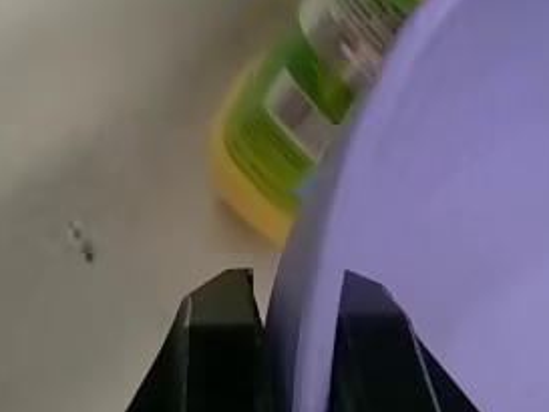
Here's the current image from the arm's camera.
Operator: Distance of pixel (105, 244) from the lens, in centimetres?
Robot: That's 24.7 cm.
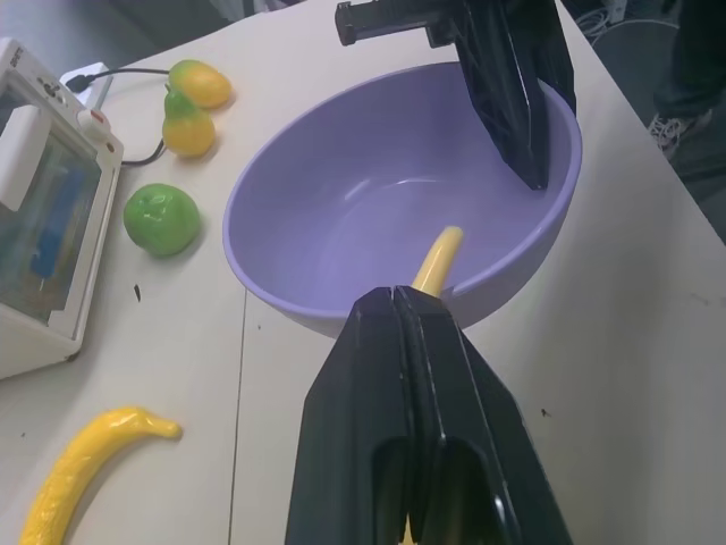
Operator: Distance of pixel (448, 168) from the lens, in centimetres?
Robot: That's 21.1 cm.
